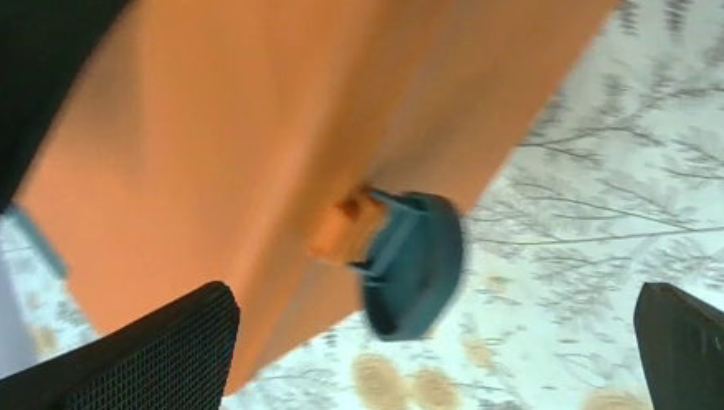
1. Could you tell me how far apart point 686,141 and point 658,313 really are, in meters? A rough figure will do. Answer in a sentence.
Going straight from point 686,141 to point 658,313 covers 0.15 meters.
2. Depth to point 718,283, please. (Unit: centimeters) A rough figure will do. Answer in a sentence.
The distance from the camera to point 718,283 is 26 centimeters.
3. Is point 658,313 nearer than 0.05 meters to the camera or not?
No
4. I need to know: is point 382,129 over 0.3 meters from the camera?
No
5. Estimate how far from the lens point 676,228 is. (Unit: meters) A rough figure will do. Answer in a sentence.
The distance from the camera to point 676,228 is 0.27 meters.
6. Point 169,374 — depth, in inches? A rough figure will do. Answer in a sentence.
The depth of point 169,374 is 5 inches.
